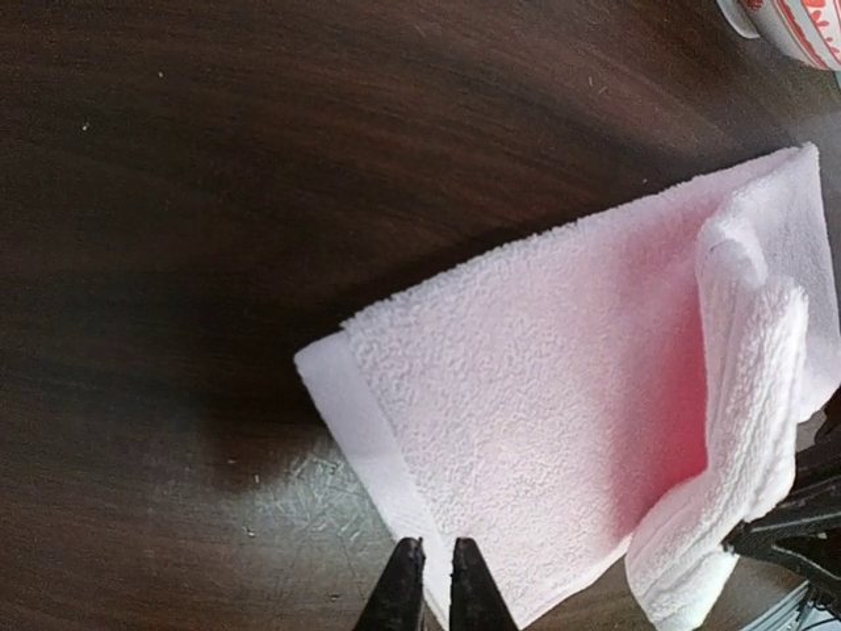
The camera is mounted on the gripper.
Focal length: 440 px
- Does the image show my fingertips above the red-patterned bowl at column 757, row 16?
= no
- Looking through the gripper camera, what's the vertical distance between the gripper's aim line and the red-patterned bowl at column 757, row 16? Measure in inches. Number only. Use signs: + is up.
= 6.6
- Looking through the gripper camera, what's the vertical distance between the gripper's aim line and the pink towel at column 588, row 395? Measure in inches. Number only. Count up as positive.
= 0.2
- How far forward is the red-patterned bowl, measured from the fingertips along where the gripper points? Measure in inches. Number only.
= 4.9
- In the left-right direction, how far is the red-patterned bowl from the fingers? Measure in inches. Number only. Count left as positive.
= -6.1
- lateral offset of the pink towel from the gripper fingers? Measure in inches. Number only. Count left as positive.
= -2.1
